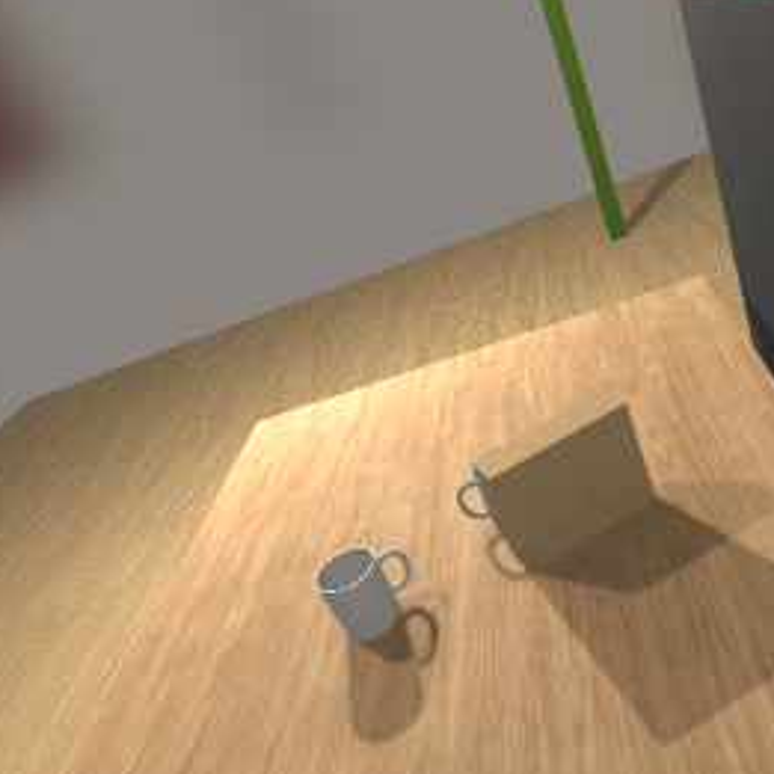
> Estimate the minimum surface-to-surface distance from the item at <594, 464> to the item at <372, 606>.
~0.139 m
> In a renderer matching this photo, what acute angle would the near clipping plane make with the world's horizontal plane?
~68 degrees
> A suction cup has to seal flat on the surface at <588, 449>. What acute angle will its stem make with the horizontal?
~0 degrees
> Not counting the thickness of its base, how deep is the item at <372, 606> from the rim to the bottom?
~0.094 m
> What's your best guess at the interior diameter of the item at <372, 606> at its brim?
~0.086 m
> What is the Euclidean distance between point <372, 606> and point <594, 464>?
~0.358 m
